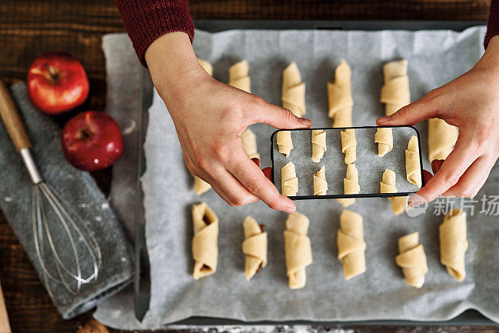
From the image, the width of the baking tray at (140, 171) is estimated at 16.5 inches.
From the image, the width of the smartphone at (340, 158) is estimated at 2.6 inches.
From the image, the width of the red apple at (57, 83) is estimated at 2.9 inches.
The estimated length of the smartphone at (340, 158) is 5.4 inches.
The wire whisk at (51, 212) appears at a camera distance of 26.0 inches.
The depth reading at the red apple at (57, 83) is 25.3 inches.
